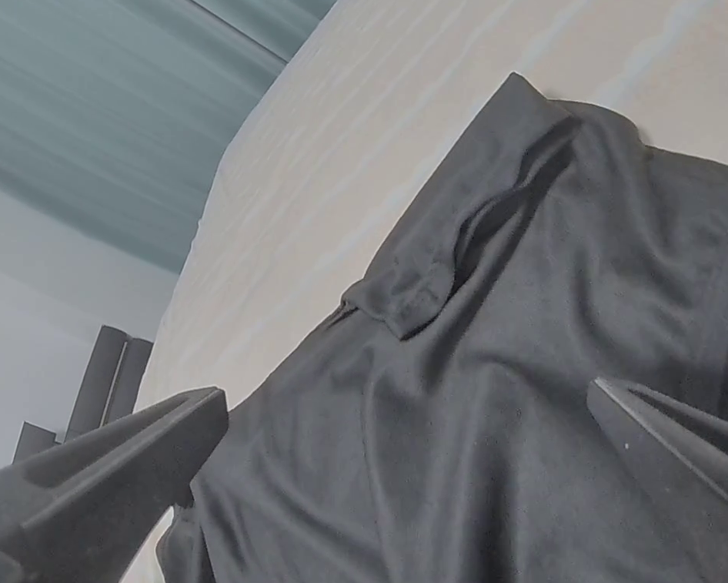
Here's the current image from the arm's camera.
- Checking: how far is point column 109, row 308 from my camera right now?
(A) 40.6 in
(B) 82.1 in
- B
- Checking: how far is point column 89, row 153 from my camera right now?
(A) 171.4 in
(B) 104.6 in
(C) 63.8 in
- C
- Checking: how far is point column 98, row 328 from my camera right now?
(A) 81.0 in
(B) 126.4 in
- A
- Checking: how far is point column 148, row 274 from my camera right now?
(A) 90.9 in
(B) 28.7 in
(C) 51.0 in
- A
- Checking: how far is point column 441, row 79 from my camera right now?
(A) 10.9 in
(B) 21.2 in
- A
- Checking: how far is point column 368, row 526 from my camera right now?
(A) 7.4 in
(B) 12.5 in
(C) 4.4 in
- A
